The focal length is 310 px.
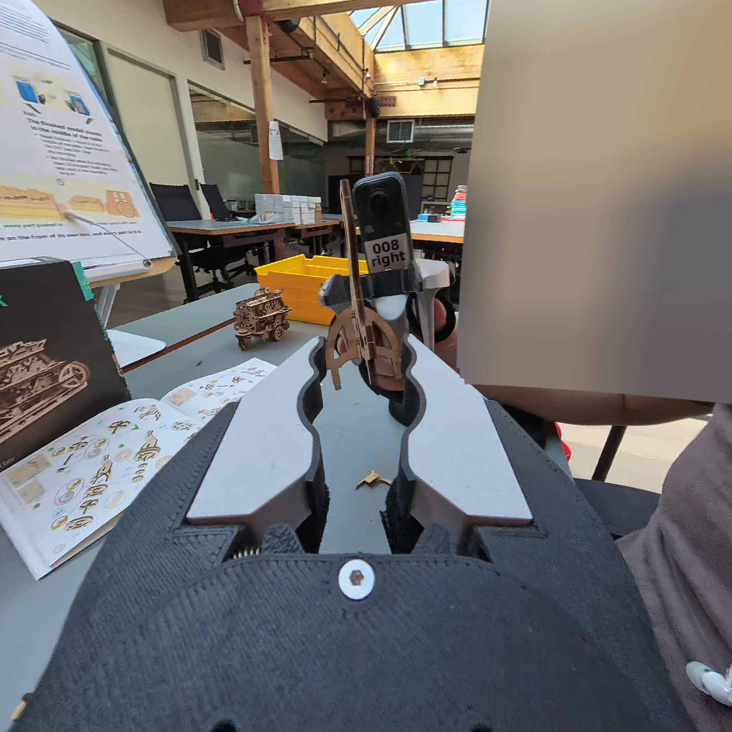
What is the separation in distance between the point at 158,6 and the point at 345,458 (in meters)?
6.199

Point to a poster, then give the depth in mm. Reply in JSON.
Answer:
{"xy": [59, 158], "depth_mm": 376}

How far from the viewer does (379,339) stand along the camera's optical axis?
158mm

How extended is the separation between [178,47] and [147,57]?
0.600 m

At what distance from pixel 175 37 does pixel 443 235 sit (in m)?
5.231

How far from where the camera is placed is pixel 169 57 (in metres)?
4.007

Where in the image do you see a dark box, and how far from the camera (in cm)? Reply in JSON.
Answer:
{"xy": [47, 336], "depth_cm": 28.8}

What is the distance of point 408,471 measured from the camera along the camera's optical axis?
72 mm

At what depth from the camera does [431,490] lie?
6.8cm

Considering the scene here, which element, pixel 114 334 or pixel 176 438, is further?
pixel 114 334

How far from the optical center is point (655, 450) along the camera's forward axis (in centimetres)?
143.1

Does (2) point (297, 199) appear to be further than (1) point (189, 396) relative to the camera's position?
Yes

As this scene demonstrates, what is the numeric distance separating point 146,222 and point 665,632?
2.280 ft

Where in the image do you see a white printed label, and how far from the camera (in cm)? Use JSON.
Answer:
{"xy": [388, 252], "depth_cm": 28.3}

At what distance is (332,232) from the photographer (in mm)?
4410

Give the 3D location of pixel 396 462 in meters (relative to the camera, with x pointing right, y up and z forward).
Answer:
(0.031, -0.099, 0.316)

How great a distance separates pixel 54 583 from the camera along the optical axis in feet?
0.674

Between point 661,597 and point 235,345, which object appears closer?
point 661,597

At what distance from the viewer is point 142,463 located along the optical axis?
0.915 feet

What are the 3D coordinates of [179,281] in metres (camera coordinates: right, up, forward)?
(-2.228, 1.005, 3.673)

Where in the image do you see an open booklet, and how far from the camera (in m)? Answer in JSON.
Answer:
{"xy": [119, 447], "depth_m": 0.294}
